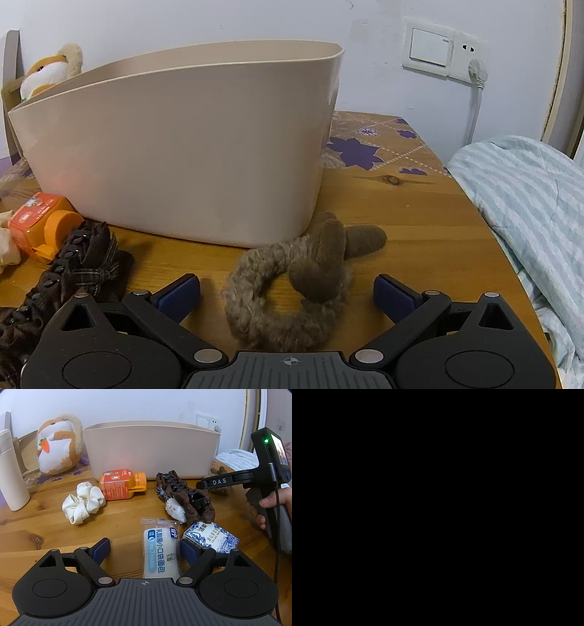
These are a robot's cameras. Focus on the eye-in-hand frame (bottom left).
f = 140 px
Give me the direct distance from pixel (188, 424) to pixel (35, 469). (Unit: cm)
56.8 centimetres

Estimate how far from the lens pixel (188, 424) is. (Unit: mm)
363 millimetres

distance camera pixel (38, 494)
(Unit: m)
0.257 metres

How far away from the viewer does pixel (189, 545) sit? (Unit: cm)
11.6 centimetres

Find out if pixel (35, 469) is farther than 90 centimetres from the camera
no

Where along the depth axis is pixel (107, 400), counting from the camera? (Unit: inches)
14.3 inches

